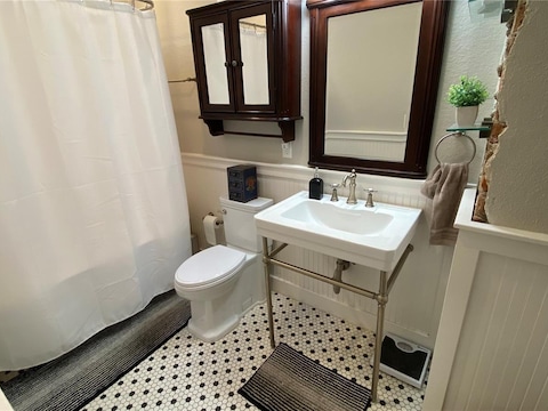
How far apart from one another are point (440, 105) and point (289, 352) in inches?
54.6

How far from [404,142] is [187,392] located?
1.52 metres

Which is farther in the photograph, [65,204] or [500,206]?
[65,204]

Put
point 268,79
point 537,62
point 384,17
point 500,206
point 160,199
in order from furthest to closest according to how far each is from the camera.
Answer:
point 160,199, point 268,79, point 384,17, point 500,206, point 537,62

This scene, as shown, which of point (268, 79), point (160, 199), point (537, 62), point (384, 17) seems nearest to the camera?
point (537, 62)

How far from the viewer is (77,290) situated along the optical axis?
153 centimetres

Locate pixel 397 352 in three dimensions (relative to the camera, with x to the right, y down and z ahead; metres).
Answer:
(0.64, 0.76, 1.51)

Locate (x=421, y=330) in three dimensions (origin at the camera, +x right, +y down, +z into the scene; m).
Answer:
(0.77, 0.65, 1.53)

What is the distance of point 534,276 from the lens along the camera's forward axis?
75cm

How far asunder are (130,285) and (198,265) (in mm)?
450

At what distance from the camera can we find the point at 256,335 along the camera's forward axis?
1709 mm

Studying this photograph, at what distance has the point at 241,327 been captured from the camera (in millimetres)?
1770

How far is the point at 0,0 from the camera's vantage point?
116 cm

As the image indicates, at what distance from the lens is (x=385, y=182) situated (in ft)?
4.59

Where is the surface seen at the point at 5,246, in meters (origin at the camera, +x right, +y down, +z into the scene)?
(-1.14, 0.17, 1.27)

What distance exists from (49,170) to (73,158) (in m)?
0.11

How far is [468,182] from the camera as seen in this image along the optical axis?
119 cm

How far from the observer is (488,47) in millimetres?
1048

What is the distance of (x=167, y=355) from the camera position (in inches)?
62.5

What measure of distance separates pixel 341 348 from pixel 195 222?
4.63 feet

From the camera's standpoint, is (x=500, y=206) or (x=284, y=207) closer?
(x=500, y=206)

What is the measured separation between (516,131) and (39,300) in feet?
6.30

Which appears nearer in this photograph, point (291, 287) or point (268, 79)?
point (268, 79)
